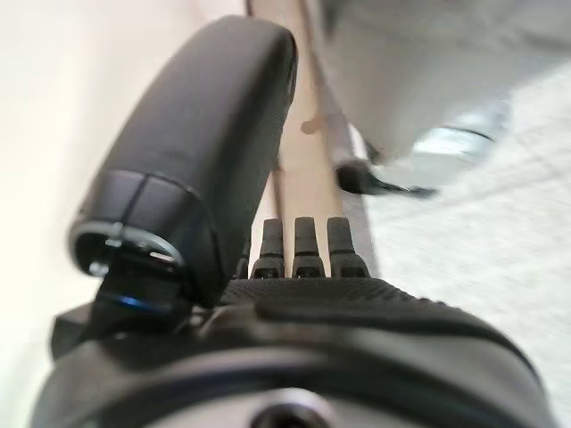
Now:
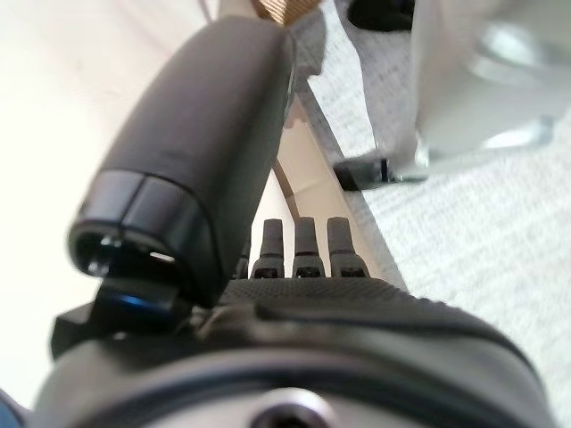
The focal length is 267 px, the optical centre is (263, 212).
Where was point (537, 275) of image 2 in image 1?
[530, 327]
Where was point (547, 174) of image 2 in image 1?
[570, 223]
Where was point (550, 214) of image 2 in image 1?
[562, 267]
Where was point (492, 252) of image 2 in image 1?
[487, 291]
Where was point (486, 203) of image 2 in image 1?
[495, 239]
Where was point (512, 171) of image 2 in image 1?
[533, 211]
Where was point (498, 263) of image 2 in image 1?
[490, 304]
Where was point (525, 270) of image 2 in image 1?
[517, 319]
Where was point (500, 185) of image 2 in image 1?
[516, 223]
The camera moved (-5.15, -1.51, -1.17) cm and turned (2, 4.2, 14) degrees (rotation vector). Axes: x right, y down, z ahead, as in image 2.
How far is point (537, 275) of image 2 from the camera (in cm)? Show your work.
In image 1: (530, 327)
Lens distortion: small
With the camera's turn undone = (530, 327) rotated by (-2, -4.2, -14) degrees = (515, 267)
Disparity in x = 515 - 537 = -22 px
Pixels from centre = 515 - 263 = 252 px
Depth = (focal length * move right - pixels from centre * move ahead) / disparity = (267 * (-5.15) - 252 * (-1.17)) / (-22) = (-1375.05 - (-294.84)) / (-22) = -1080.21 / (-22) = 49.1 cm
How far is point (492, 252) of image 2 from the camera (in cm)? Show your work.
In image 1: (487, 291)
Lens distortion: small
With the camera's turn undone = (487, 291) rotated by (-2, -4.2, -14) degrees = (470, 245)
Disparity in x = 470 - 492 = -22 px
Pixels from centre = 470 - 263 = 207 px
Depth = (focal length * move right - pixels from centre * move ahead) / disparity = (267 * (-5.15) - 207 * (-1.17)) / (-22) = (-1375.05 - (-242.19)) / (-22) = -1132.86 / (-22) = 51.5 cm
